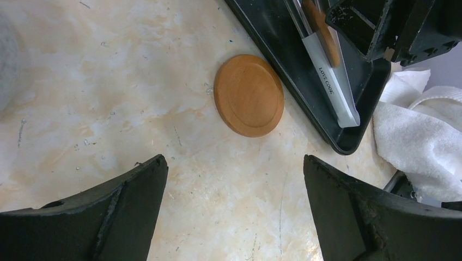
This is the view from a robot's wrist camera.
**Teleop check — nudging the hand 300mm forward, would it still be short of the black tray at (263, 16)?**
no

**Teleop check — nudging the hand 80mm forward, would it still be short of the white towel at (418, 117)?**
yes

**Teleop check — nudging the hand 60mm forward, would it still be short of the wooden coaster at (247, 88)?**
yes

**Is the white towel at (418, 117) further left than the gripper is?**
no

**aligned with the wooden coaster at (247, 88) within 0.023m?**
no

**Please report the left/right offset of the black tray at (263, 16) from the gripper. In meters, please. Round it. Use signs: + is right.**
0.03

